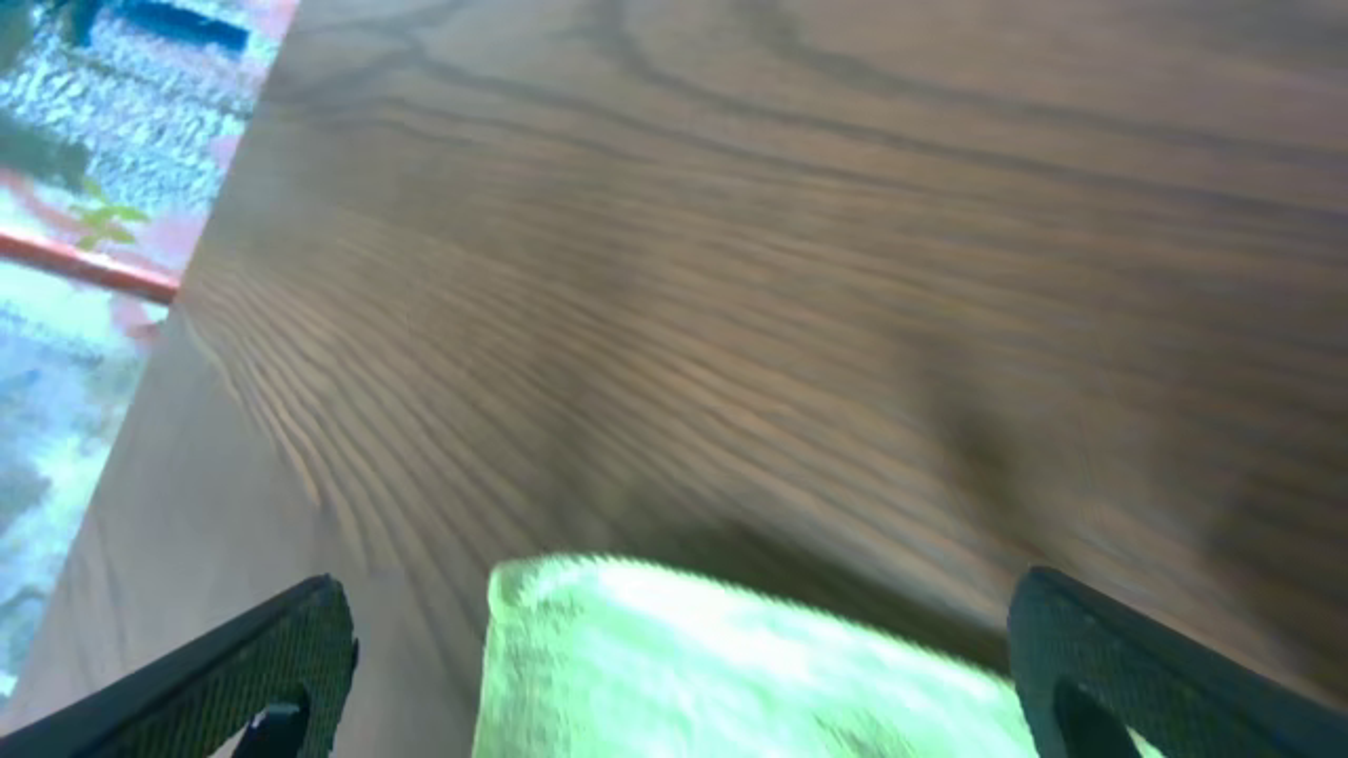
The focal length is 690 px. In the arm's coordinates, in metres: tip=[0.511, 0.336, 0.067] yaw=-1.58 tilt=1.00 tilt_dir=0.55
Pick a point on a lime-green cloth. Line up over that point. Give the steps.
Lime-green cloth: at (653, 662)
Spot straight below the gripper: (861, 631)
Gap right in the image ≈ -0.054 m
Gap up in the image ≈ -0.006 m
Image right, in the arm's axes = (cos(yaw), sin(yaw)) = (cos(-1.58), sin(-1.58)) = (-0.009, -1.000)
Image up, in the arm's axes = (-sin(yaw), cos(yaw)) = (1.000, -0.009)
Move = gap right × image right + gap up × image up = -0.054 × (-0.009, -1.000) + (-0.006) × (1.000, -0.009) = (-0.006, 0.054) m
Target = tip + move = (0.511, 0.336) + (-0.006, 0.054) = (0.505, 0.390) m
Distance to move = √((-0.006)² + 0.054²) = 0.054 m
Lined up before moving (within 0.02 m)? 0.054 ≥ 0.02, so no
